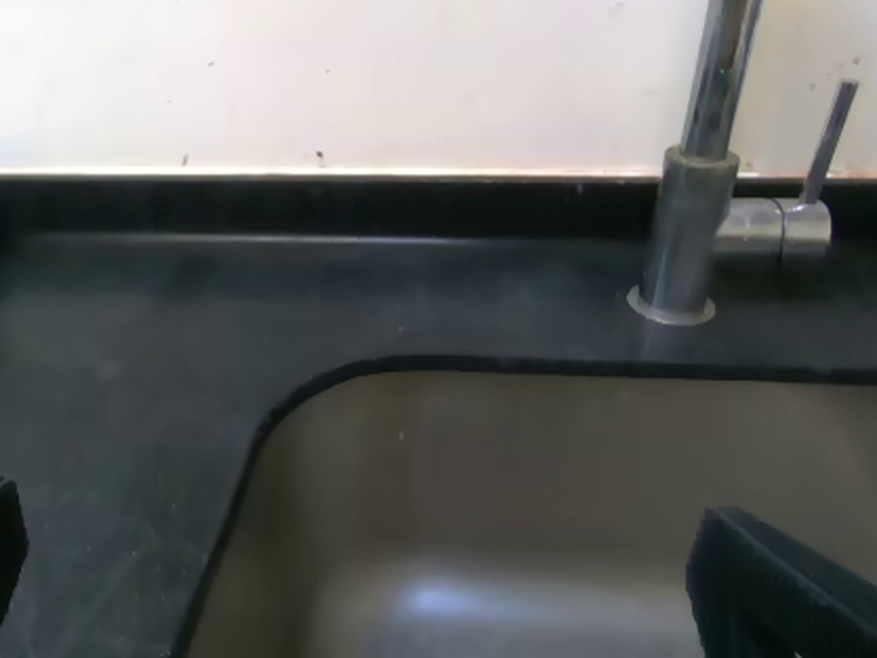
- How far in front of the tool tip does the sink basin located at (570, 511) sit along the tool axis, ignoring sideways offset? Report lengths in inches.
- Something like 8.7 in.
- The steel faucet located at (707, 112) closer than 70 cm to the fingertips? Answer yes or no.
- Yes.
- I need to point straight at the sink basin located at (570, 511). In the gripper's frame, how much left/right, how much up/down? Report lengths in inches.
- Move 4.7 in to the right and 9.0 in down.
